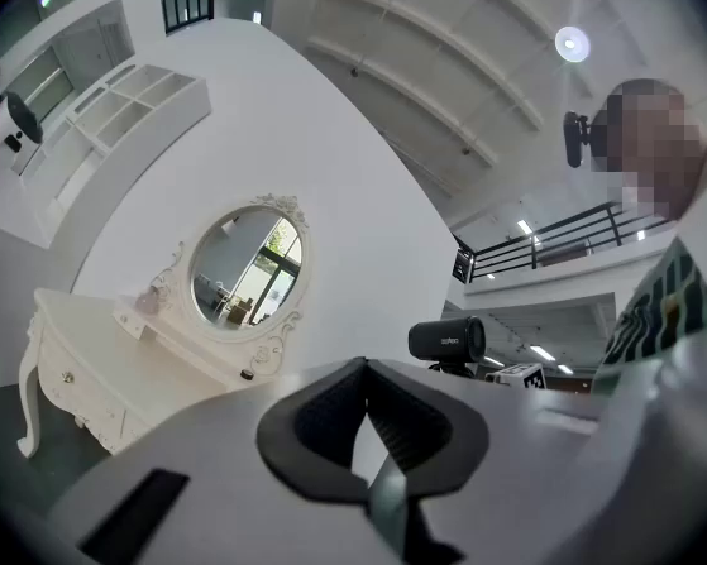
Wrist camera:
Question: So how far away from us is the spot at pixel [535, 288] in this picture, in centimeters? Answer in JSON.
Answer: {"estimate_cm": 204}

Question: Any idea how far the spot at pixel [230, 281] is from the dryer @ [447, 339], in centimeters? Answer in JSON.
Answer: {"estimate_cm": 85}

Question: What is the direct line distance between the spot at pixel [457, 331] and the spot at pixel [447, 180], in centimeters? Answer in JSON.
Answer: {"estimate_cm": 568}

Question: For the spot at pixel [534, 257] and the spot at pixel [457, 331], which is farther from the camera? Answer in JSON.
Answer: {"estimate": "spot at pixel [534, 257]"}

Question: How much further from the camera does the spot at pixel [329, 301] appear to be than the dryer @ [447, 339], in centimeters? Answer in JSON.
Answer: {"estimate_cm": 59}

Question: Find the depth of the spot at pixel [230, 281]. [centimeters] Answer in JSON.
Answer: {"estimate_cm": 77}

